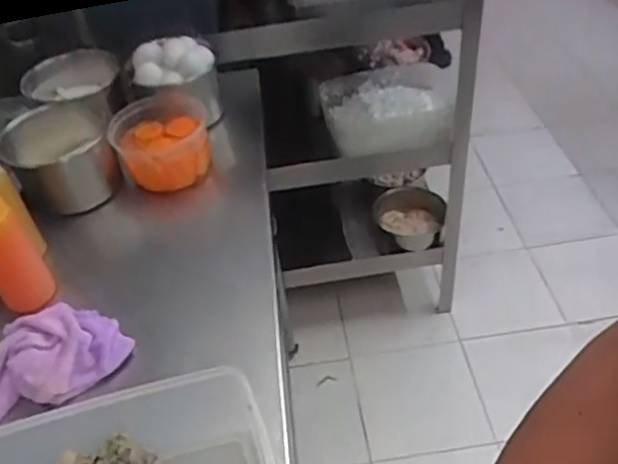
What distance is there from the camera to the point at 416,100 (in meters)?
1.370

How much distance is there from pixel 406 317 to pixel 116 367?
109.3cm

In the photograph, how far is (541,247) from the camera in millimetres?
1858

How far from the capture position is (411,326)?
65.47 inches

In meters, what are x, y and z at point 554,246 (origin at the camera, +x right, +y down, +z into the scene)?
(0.722, 0.043, 1.850)

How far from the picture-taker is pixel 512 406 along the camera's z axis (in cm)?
160.4

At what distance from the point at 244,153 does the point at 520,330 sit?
37.42 inches

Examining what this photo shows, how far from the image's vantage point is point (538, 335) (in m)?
1.640

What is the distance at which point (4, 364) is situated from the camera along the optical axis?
0.672 meters

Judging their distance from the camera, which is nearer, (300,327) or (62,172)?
(62,172)

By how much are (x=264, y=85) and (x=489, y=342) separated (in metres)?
0.896

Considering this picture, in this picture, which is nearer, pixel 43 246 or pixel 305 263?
pixel 43 246

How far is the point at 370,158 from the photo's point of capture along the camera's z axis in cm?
137.7

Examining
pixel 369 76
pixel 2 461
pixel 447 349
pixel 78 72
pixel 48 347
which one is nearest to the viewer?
pixel 2 461

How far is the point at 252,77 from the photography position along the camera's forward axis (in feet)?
3.496

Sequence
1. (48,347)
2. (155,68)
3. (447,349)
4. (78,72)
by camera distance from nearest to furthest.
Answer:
(48,347)
(155,68)
(78,72)
(447,349)

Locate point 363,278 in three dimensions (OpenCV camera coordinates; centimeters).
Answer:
(13.9, 12.0, 161.4)

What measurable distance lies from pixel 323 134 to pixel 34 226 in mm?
759

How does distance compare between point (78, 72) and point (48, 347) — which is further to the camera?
point (78, 72)

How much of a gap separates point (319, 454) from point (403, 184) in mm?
705

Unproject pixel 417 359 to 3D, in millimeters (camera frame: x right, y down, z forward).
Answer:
(277, 324, 1605)

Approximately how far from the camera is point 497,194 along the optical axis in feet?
6.252

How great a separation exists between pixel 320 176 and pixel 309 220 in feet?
0.441
